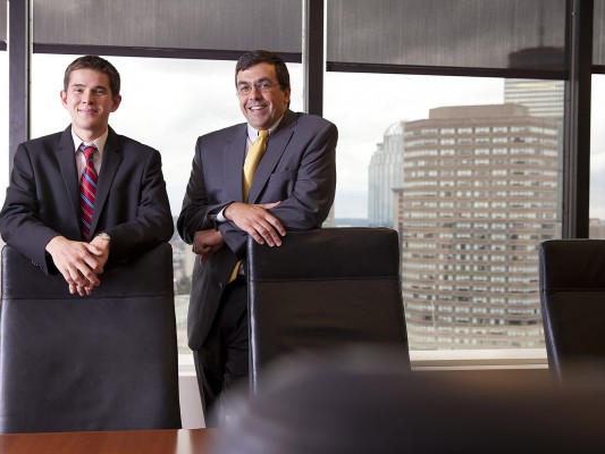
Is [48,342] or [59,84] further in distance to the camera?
[59,84]

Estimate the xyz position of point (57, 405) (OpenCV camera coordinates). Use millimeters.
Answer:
(-721, 526, 2111)

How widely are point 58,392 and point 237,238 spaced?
916mm

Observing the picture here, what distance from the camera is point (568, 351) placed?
7.91 ft

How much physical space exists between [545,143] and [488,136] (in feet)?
1.37

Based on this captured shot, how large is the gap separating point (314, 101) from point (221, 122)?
1.92 ft

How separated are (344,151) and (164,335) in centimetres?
261

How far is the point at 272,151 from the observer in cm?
293

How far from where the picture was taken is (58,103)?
4257mm

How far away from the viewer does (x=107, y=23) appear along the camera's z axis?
4.28 meters

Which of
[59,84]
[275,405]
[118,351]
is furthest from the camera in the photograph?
[59,84]

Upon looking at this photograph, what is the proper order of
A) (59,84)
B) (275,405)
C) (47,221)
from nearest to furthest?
(275,405)
(47,221)
(59,84)

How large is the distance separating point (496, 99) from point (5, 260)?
11.4 feet

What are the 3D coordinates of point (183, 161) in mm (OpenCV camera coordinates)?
(-726, -397, 4378)

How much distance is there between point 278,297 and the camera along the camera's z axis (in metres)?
2.35

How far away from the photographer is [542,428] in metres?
0.32

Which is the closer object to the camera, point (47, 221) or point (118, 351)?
point (118, 351)

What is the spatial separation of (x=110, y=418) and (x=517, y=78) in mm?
3648

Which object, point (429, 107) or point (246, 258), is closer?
point (246, 258)

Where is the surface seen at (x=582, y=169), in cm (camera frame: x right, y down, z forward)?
(187, -38, 483)

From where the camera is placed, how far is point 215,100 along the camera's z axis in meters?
4.41

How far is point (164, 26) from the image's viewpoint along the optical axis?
4338 millimetres

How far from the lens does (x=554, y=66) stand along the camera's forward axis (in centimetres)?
481
